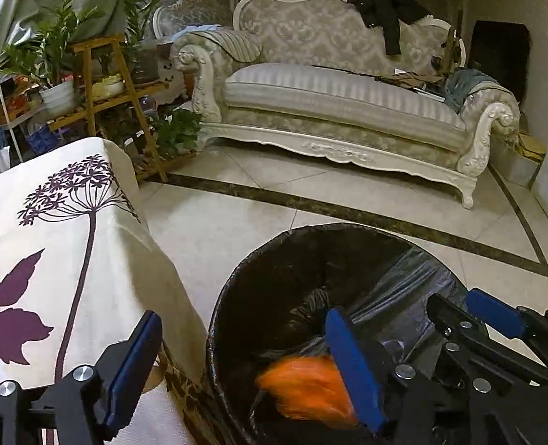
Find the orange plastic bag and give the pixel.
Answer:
[305, 389]

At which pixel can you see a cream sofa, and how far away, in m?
(334, 101), 1.254 m

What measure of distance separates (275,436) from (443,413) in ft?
0.531

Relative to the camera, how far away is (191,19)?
2485mm

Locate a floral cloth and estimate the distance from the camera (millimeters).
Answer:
(75,256), 170 millimeters

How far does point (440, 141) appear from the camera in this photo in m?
1.211

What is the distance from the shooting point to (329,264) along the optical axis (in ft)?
1.118

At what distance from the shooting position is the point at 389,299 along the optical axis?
0.996 ft

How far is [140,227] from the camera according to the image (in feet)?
0.836

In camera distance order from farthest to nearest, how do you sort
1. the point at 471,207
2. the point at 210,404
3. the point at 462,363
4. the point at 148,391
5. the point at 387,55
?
the point at 387,55 > the point at 471,207 > the point at 210,404 > the point at 148,391 > the point at 462,363

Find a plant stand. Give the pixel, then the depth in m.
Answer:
[90,93], 0.874 m

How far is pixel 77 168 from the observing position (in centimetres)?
26.1

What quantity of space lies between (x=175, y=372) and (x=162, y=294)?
8.8 centimetres

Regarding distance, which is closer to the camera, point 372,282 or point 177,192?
point 372,282

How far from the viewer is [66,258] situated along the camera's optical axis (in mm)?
167

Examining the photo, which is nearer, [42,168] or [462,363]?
[462,363]

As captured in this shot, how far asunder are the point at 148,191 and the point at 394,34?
174.5 cm

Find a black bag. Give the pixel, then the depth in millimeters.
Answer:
[240,303], 259 millimeters

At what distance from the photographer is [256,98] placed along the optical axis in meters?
1.335

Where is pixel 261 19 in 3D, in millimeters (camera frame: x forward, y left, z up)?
(1633, 42, 1404)

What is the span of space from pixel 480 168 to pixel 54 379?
1704 mm

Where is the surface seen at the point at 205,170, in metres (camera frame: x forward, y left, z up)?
(1.458, 0.350, 0.276)
